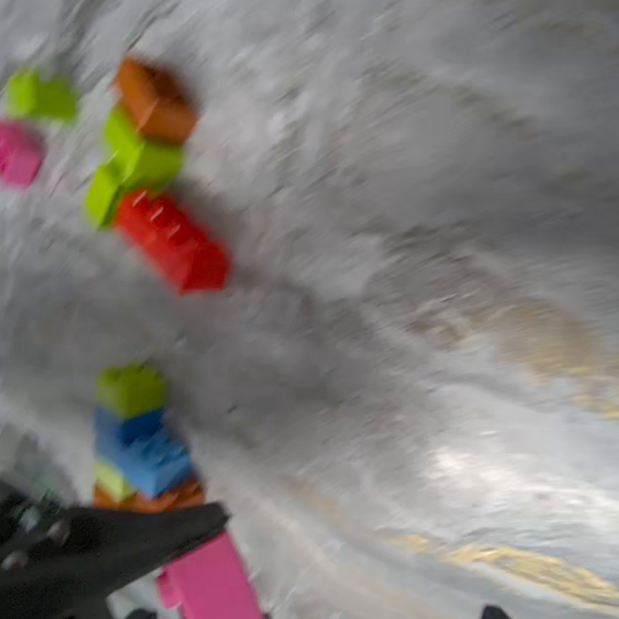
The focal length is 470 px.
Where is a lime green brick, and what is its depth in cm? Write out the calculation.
Location: (129, 388)
Endpoints: (97, 396), (164, 385)
Apparent span = sqrt((164 - 97)^2 + (396 - 385)^2) = 68 px
Physical span ≈ 4.3 cm
Depth = focal length * physical span / apparent span = 470 * 4.3 / 68 = 29.7 cm
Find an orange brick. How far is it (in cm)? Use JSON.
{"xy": [152, 99], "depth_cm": 23.2}
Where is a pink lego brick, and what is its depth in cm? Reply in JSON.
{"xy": [203, 581], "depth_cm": 14.2}
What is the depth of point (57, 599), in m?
0.133
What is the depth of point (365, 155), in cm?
20.5
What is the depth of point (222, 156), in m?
0.252
